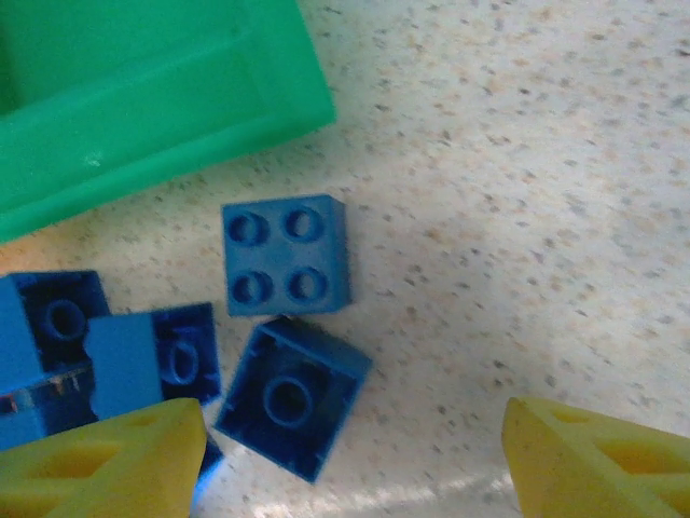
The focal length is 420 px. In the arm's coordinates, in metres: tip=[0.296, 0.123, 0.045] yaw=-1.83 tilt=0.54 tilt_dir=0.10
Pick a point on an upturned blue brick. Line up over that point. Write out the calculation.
Upturned blue brick: at (292, 394)
Where the gripper would land: (376, 382)
Gap right in the image ≈ -0.022 m
Gap up in the image ≈ -0.001 m
Image right, in the arm's axes = (cos(yaw), sin(yaw)) = (cos(-1.83), sin(-1.83)) = (-0.256, -0.967)
Image up, in the arm's axes = (-sin(yaw), cos(yaw)) = (0.967, -0.256)
Move = gap right × image right + gap up × image up = -0.022 × (-0.256, -0.967) + (-0.001) × (0.967, -0.256) = (0.005, 0.022) m
Goal = tip + move = (0.296, 0.123) + (0.005, 0.022) = (0.301, 0.145) m
Distance to move = √(0.005² + 0.022²) = 0.023 m
Lined up to begin with (within 0.02 m)? 0.023 ≥ 0.02, so no
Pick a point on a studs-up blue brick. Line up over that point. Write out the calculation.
Studs-up blue brick: at (286, 256)
Where the gripper would land: (376, 382)
Gap right in the image ≈ -0.020 m
Gap up in the image ≈ 0.038 m
Image right, in the arm's axes = (cos(yaw), sin(yaw)) = (cos(-1.83), sin(-1.83)) = (-0.256, -0.967)
Image up, in the arm's axes = (-sin(yaw), cos(yaw)) = (0.967, -0.256)
Move = gap right × image right + gap up × image up = -0.020 × (-0.256, -0.967) + 0.038 × (0.967, -0.256) = (0.042, 0.010) m
Goal = tip + move = (0.296, 0.123) + (0.042, 0.010) = (0.338, 0.133) m
Distance to move = √(0.042² + 0.010²) = 0.043 m
Lined up to begin with (within 0.02 m)? 0.043 ≥ 0.02, so no
